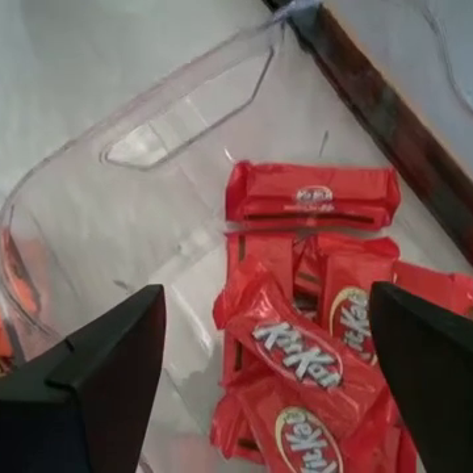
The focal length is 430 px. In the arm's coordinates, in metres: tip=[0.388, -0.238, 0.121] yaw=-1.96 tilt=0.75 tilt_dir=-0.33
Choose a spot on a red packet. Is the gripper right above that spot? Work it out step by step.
Red packet: pixel (447, 289)
Where the gripper would land: (266, 346)
Gap right in the picture ≈ 0.083 m
Gap up in the picture ≈ 0.027 m
Picture right, in the arm's axes = (cos(yaw), sin(yaw)) = (cos(-1.96), sin(-1.96)) = (-0.379, -0.925)
Picture up, in the arm's axes = (-sin(yaw), cos(yaw)) = (0.925, -0.379)
Move = gap right × picture right + gap up × picture up = 0.083 × (-0.379, -0.925) + 0.027 × (0.925, -0.379) = (-0.006, -0.087) m
New position = tip + move = (0.388, -0.238) + (-0.006, -0.087) = (0.382, -0.325) m
Length of the move = √((-0.006)² + (-0.087)²) = 0.087 m
Lined up (within 0.02 m)? 0.087 ≥ 0.02, so no
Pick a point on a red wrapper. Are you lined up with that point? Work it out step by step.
Red wrapper: pixel (280, 195)
Where the gripper would land: (266, 346)
Gap right in the picture ≈ 0.009 m
Gap up in the picture ≈ 0.074 m
Picture right, in the arm's axes = (cos(yaw), sin(yaw)) = (cos(-1.96), sin(-1.96)) = (-0.379, -0.925)
Picture up, in the arm's axes = (-sin(yaw), cos(yaw)) = (0.925, -0.379)
Move = gap right × picture right + gap up × picture up = 0.009 × (-0.379, -0.925) + 0.074 × (0.925, -0.379) = (0.065, -0.036) m
New position = tip + move = (0.388, -0.238) + (0.065, -0.036) = (0.453, -0.274) m
Length of the move = √(0.065² + (-0.036)²) = 0.074 m
Lined up (within 0.02 m)? 0.074 ≥ 0.02, so no
